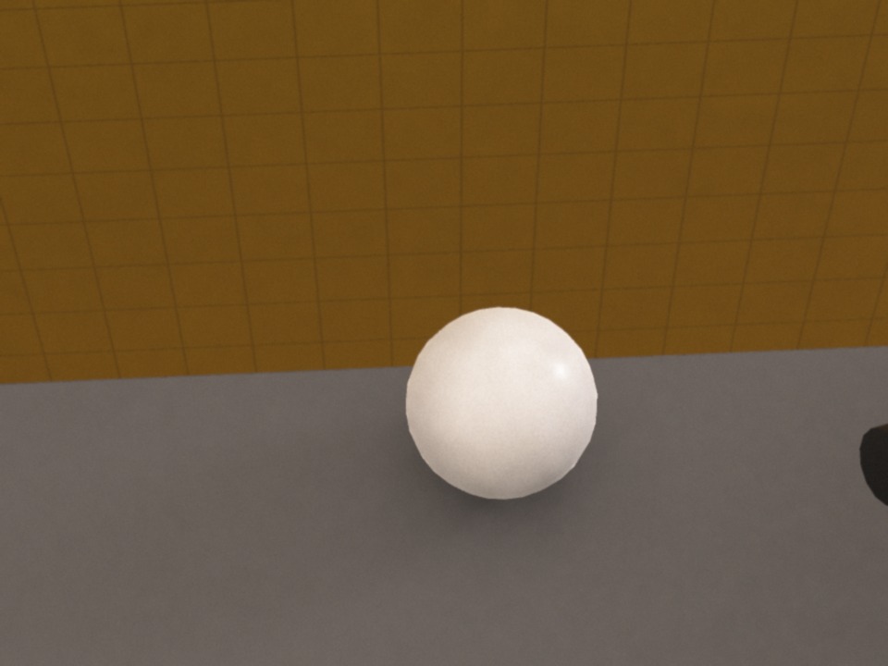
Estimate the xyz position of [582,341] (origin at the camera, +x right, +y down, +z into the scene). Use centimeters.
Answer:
(8.8, 0.6, 133.6)

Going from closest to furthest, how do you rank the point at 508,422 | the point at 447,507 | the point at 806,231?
the point at 508,422 → the point at 447,507 → the point at 806,231

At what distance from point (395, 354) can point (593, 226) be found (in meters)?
0.173

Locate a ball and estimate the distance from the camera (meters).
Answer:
(501, 403), 0.644 meters

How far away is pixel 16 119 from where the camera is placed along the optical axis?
1.137 meters

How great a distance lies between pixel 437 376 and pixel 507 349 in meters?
0.024

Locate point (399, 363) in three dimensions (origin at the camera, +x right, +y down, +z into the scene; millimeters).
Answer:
(-29, 20, 1346)

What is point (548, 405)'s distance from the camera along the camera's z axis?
2.121ft

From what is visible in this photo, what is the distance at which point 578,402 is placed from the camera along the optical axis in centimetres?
65.4

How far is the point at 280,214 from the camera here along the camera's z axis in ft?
3.985

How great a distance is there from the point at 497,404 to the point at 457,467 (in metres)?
0.026

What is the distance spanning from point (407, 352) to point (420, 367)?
67.3 centimetres

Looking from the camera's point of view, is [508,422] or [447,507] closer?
[508,422]

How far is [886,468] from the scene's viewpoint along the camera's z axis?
560mm

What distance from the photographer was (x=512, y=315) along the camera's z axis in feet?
2.172

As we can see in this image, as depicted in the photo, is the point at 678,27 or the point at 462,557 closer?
the point at 462,557

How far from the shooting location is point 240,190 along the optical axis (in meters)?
1.195

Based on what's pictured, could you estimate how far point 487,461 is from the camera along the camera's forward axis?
64.9 centimetres
